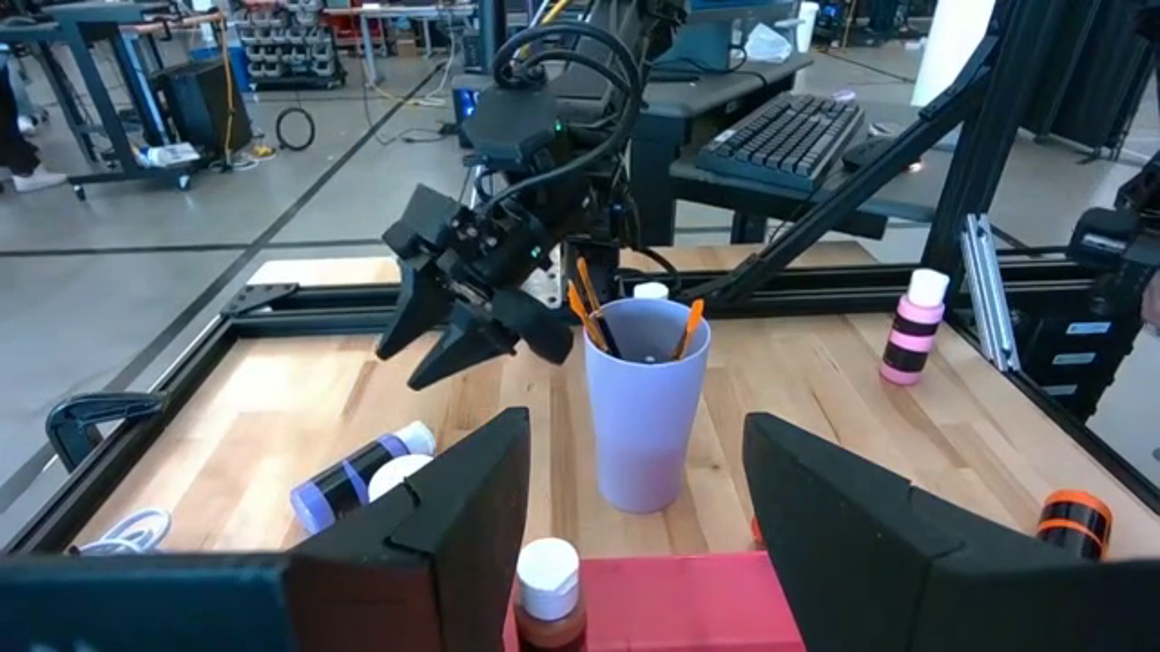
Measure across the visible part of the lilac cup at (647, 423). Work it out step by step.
Actual size: about 14.3 cm
Edges: (647, 299), (647, 511)
Size in the image = 511 - 299 = 212 px
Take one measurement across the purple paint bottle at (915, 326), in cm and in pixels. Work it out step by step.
Actual size: about 10.1 cm
Edges: (898, 382), (933, 270)
Size in the image = sqrt((933 - 898)^2 + (382 - 270)^2) = 117 px
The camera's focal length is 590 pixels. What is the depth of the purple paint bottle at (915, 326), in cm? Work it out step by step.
Distance from the camera = focal length * actual size / size in the image = 590 * 10.1 / 117 = 50.9 cm
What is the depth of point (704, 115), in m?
0.863
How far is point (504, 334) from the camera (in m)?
0.422
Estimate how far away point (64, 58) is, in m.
3.510
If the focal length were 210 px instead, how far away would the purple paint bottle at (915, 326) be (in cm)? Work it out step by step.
Distance from the camera = focal length * actual size / size in the image = 210 * 10.1 / 117 = 18.1 cm
